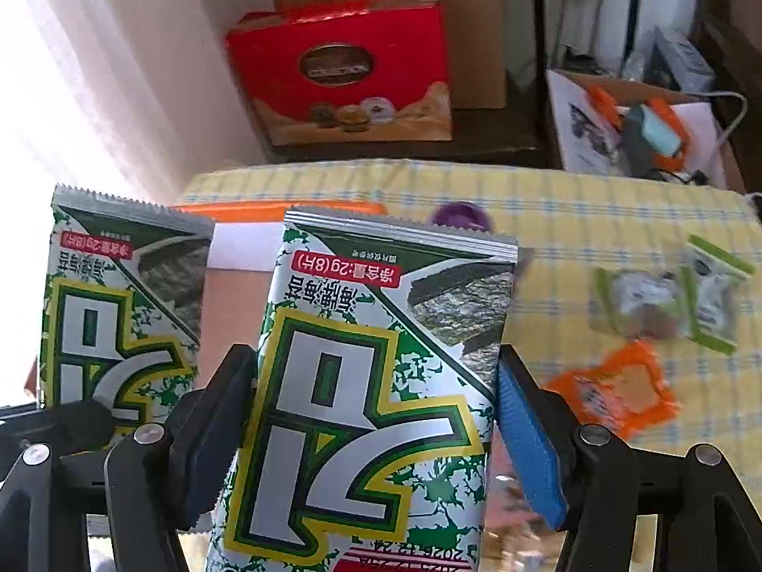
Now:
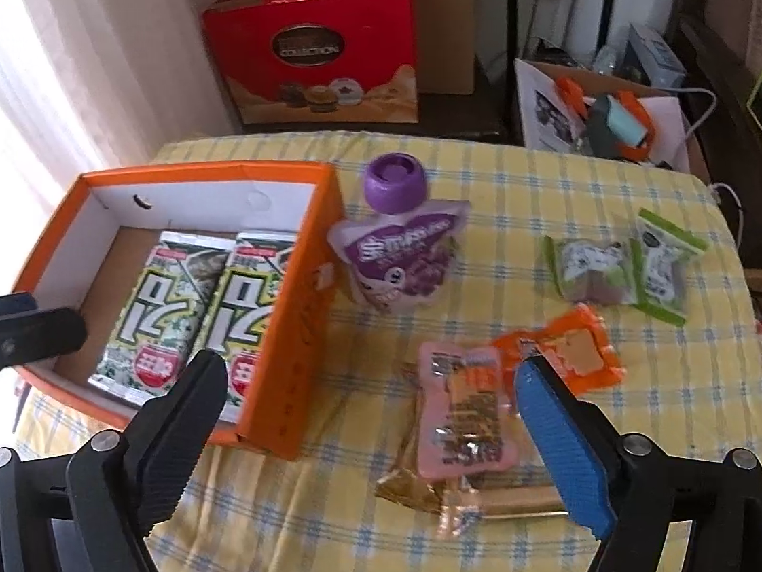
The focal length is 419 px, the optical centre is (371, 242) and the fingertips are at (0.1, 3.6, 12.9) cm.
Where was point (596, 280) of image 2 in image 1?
[652, 314]
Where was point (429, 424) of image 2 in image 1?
[493, 473]
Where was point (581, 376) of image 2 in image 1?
[637, 413]
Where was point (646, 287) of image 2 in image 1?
[699, 318]
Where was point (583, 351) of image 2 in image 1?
[639, 387]
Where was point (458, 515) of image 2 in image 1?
[520, 560]
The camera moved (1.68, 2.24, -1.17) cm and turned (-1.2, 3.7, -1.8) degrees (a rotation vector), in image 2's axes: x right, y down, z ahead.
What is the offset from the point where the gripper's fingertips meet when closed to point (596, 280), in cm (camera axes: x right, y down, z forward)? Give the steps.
Match in image 1: (652, 314)
Lens distortion: too large to triangulate
Depth by eye ≈ 25.2 cm
Right of the camera ≈ 15.2 cm
Down from the camera ≈ 2.6 cm
From the fingertips = (right, down, depth) - fingertips = (15.2, 2.6, 25.2) - (0.1, 3.6, 12.9) = (15.1, -1.0, 12.3) cm
Would closing now pinch that exact spot? no
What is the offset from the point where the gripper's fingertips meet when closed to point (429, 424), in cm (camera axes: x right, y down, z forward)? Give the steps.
Match in image 1: (493, 473)
Lens distortion: too large to triangulate
Depth by eye ≈ 21.0 cm
Right of the camera ≈ 3.1 cm
Down from the camera ≈ 9.8 cm
From the fingertips = (right, down, depth) - fingertips = (3.1, 9.8, 21.0) - (0.1, 3.6, 12.9) = (3.0, 6.2, 8.1) cm
Would closing now pinch that exact spot? no
